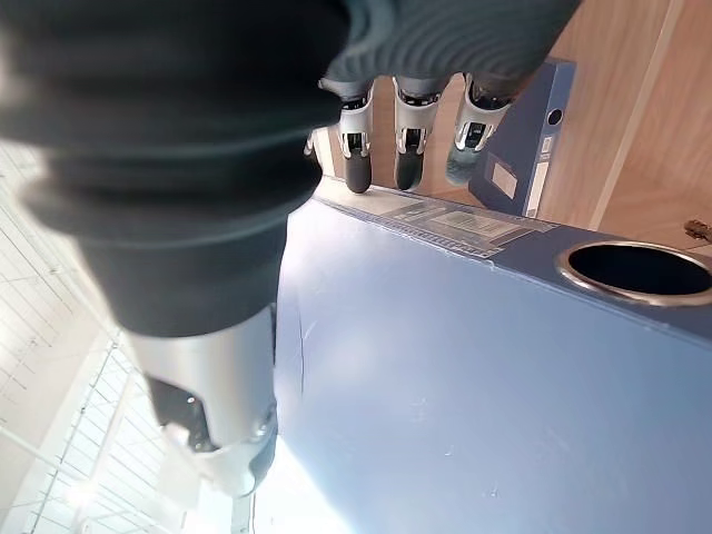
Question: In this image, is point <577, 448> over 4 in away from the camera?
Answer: no

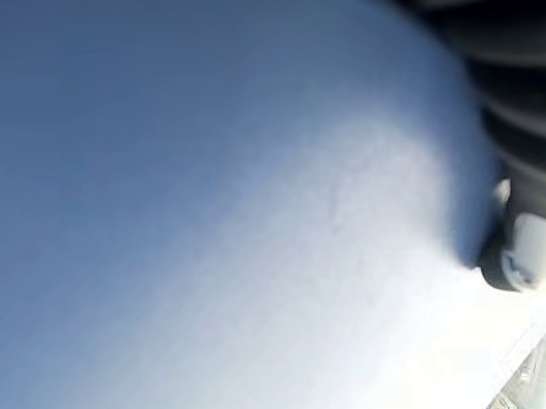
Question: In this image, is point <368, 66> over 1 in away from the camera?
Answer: yes

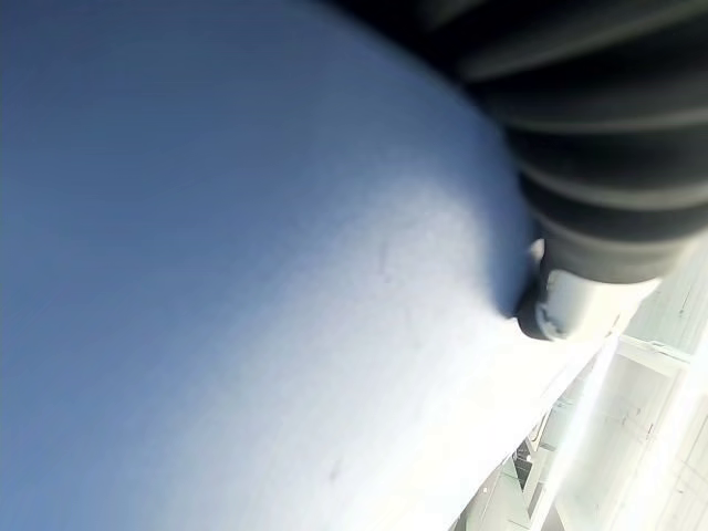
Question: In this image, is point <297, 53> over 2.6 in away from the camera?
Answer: no

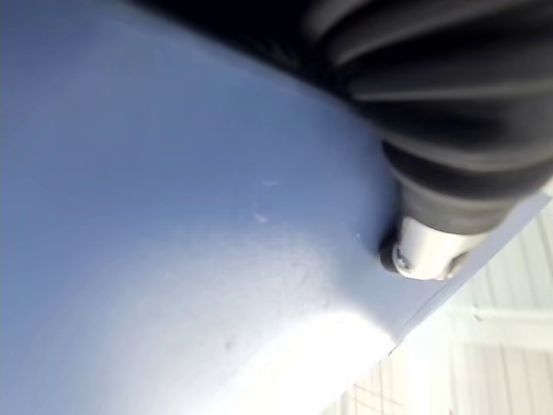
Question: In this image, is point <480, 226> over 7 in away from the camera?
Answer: no

